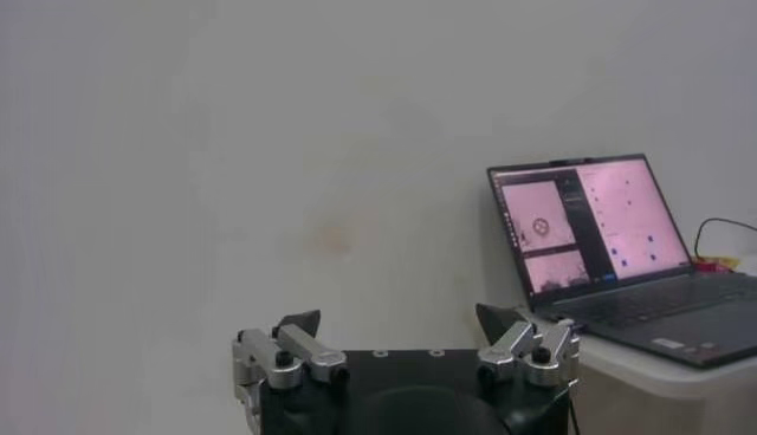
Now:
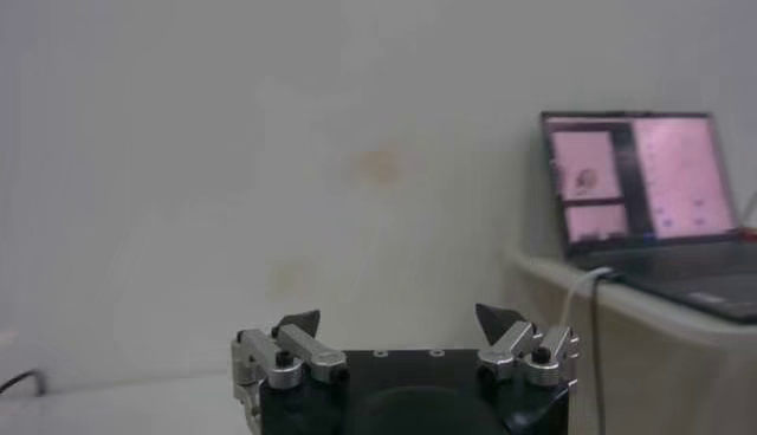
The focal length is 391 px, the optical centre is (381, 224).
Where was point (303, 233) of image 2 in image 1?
[260, 315]
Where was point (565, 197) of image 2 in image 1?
[522, 249]
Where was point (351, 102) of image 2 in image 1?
[300, 177]
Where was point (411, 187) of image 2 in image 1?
[368, 254]
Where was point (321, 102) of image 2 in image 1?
[268, 180]
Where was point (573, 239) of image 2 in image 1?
[535, 290]
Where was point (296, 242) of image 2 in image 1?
[253, 325]
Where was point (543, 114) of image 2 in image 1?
[489, 170]
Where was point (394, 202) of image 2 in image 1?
[352, 272]
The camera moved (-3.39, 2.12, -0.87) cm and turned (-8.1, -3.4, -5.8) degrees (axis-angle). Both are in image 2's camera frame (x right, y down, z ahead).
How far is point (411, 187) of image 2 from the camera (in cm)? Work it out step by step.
In image 1: (368, 254)
Lens distortion: small
Corrected for the turn = (368, 254) rotated by (8.1, 3.4, 5.8) degrees = (391, 198)
Shift in x = 391 − 411 = -20 px
Pixels from centre = 391 − 381 = 10 px
Depth = (focal length × move right − pixels from centre × move ahead) ÷ shift = (391 × (-3.39) − 10 × (-0.87)) ÷ (-20) = (-1325.49 − (-8.7)) ÷ (-20) = -1316.79 ÷ (-20) = 65.8 cm
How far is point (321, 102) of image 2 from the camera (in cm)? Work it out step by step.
In image 1: (268, 180)
Lens distortion: small
Corrected for the turn = (268, 180) rotated by (8.1, 3.4, 5.8) degrees = (298, 114)
Shift in x = 298 − 321 = -23 px
Pixels from centre = 298 − 381 = -83 px
Depth = (focal length × move right − pixels from centre × move ahead) ÷ shift = (391 × (-3.39) − (-83) × (-0.87)) ÷ (-23) = (-1325.49 − 72.21) ÷ (-23) = -1397.7 ÷ (-23) = 60.8 cm
